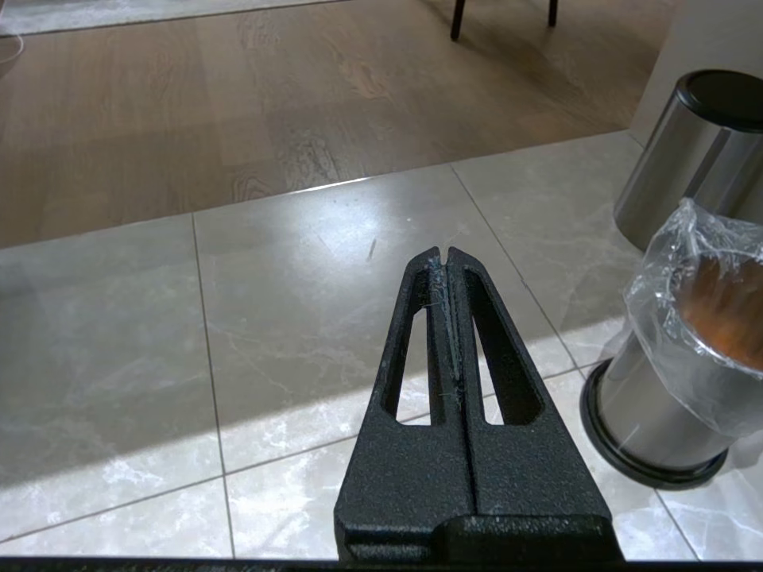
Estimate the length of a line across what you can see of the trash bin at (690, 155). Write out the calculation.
True size ≈ 20.2 cm
Edge pixels: (654, 130), (745, 193)
Apparent size = √((745 − 654)² + (193 − 130)²) = 111 px
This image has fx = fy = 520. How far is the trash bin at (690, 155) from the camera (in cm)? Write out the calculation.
Depth = focal length × true size / apparent size = 520 × 20.2 / 111 = 94.6 cm
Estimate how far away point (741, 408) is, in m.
0.566
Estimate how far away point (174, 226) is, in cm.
112.5
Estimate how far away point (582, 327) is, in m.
0.971
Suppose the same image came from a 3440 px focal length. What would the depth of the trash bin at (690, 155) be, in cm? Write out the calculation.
Depth = focal length × true size / apparent size = 3440 × 20.2 / 111 = 626.0 cm
